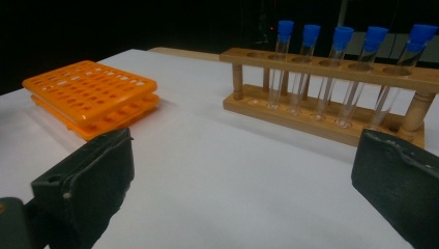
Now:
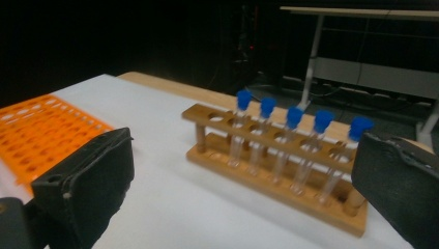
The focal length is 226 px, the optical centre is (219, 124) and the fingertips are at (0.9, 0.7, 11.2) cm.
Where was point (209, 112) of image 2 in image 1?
[247, 52]
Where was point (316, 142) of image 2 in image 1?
[366, 64]
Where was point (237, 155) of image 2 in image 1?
[276, 99]
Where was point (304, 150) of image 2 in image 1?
[354, 71]
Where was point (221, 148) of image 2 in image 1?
[258, 95]
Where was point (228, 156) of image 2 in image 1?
[266, 100]
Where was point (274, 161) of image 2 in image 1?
[316, 102]
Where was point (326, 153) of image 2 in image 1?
[379, 71]
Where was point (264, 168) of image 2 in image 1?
[305, 108]
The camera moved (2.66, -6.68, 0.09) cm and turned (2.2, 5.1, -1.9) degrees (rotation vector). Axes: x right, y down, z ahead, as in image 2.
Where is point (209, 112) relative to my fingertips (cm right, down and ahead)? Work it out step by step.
In image 1: (247, 52)
Lens distortion: small
Corrected for the turn = (247, 52) rotated by (-2.2, -5.1, 1.9) degrees = (229, 63)
Parallax in y = 63 - 112 = -49 px
Pixels from centre = 63 - 124 = -61 px
Depth = (focal length * move down - pixels from centre * move ahead) / parallax = (226 * (-6.68) - (-61) * 0.09) / (-49) = (-1509.68 - (-5.49)) / (-49) = -1504.19 / (-49) = 30.7 cm
Right of the camera = (x - centre x) * depth / focal length = (209 - 219) * 30.7 / 226 = -1.4 cm
Down from the camera = (y - centre y) * depth / focal length = (112 - 124) * 30.7 / 226 = -1.6 cm
Offset = (right, down, depth) - fingertips = (-1.4, -1.6, 30.7) - (0.9, 0.7, 11.2) = (-2.3, -2.3, 19.5) cm
Is that point where the fingertips would close? no
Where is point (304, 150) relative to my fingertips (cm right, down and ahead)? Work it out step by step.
In image 1: (354, 71)
Lens distortion: small
Corrected for the turn = (354, 71) rotated by (-2.2, -5.1, 1.9) degrees = (329, 86)
Parallax in y = 86 - 150 = -64 px
Pixels from centre = 86 - 124 = -38 px
Depth = (focal length * move down - pixels from centre * move ahead) / parallax = (226 * (-6.68) - (-38) * 0.09) / (-64) = (-1509.68 - (-3.42)) / (-64) = -1506.26 / (-64) = 23.5 cm
Right of the camera = (x - centre x) * depth / focal length = (304 - 219) * 23.5 / 226 = 8.8 cm
Down from the camera = (y - centre y) * depth / focal length = (150 - 124) * 23.5 / 226 = 2.7 cm
Offset = (right, down, depth) - fingertips = (8.8, 2.7, 23.5) - (0.9, 0.7, 11.2) = (7.9, 2.0, 12.3) cm
Is that point where the fingertips would close? no
